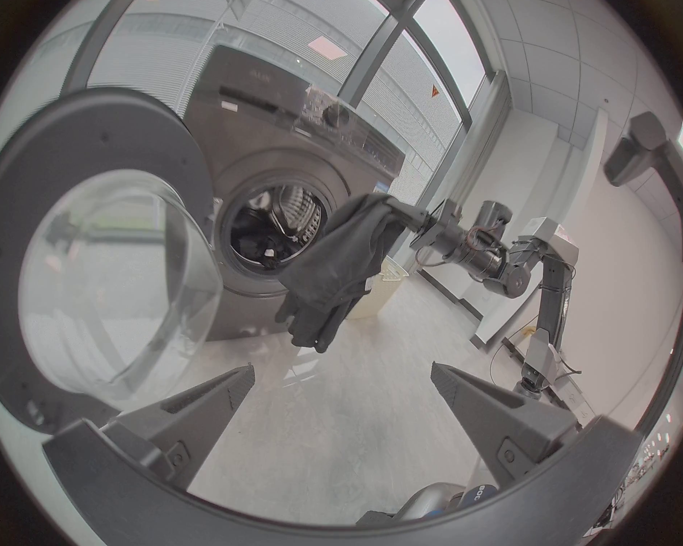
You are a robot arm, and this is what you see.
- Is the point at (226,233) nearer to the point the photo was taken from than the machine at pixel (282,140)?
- No.
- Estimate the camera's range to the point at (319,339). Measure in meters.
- 0.405 m from the camera.
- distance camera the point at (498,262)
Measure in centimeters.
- About 26.0 cm from the camera.
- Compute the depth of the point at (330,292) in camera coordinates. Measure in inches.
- About 11.3 in from the camera.
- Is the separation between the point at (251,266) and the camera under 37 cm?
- No.
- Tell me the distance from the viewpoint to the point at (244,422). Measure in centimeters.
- Approximately 42.7 cm.
